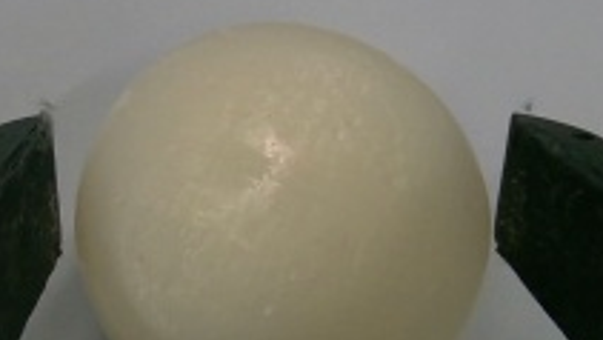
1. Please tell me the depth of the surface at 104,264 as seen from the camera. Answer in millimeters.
91 millimetres
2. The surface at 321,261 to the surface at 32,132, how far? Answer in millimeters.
46 millimetres
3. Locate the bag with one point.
The camera can't see the bag from here.
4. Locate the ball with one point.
281,230
